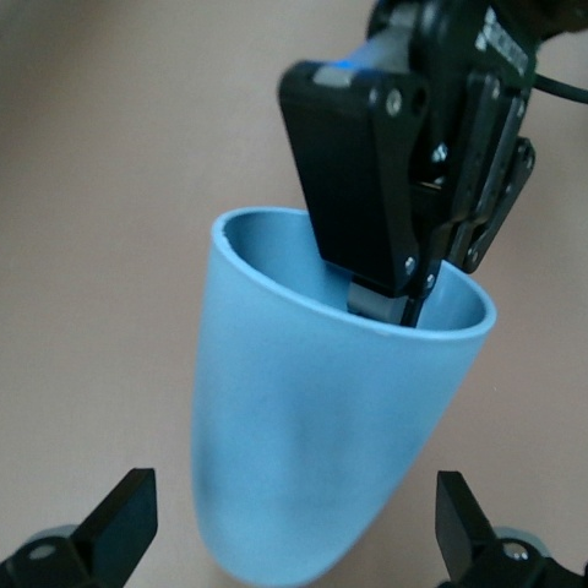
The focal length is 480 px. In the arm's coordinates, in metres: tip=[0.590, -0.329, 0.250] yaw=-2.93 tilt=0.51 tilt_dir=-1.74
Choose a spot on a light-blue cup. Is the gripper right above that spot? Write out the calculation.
Light-blue cup: pixel (320, 401)
Spot straight below the gripper: (293, 479)
Offset right in the picture ≈ 0.005 m
Offset up in the picture ≈ 0.024 m
Picture right, in the arm's axes = (cos(yaw), sin(yaw)) = (cos(-2.93), sin(-2.93)) = (-0.978, -0.210)
Picture up, in the arm's axes = (-sin(yaw), cos(yaw)) = (0.210, -0.978)
Move = offset right × picture right + offset up × picture up = 0.005 × (-0.978, -0.210) + 0.024 × (0.210, -0.978) = (0.000, -0.025) m
New position = tip + move = (0.590, -0.329) + (0.000, -0.025) = (0.590, -0.354) m
Distance to move = √(0.000² + (-0.025)²) = 0.025 m
Lined up (within 0.02 m)? 0.025 ≥ 0.02, so no
